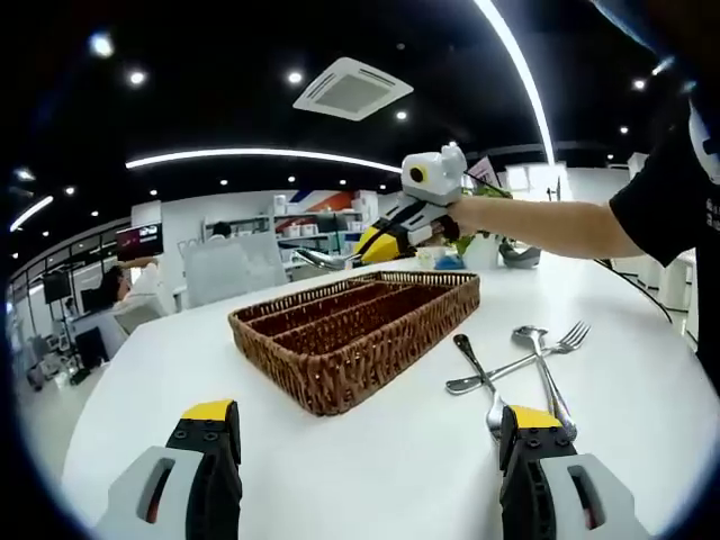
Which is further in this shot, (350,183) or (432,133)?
(350,183)

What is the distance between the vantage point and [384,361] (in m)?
0.194

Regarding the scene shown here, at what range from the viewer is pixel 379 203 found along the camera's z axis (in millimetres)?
5220

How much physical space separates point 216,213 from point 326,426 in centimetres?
468.8

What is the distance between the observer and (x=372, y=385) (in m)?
0.185

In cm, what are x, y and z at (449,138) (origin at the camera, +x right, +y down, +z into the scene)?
(128.8, -255.6, 324.8)

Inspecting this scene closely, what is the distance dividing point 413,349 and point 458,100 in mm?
3280

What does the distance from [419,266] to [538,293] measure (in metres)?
0.678

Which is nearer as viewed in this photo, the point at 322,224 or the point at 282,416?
the point at 282,416

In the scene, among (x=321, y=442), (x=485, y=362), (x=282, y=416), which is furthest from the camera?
(x=485, y=362)

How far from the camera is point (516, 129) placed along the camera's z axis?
262.3 cm

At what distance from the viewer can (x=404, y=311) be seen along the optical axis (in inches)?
13.98

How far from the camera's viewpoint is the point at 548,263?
75.1cm

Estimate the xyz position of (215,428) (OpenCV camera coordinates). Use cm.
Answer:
(-6.3, 5.5, 6.8)

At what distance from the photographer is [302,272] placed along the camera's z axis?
3.049 meters

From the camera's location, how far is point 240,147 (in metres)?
2.610

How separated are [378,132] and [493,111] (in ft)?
5.713
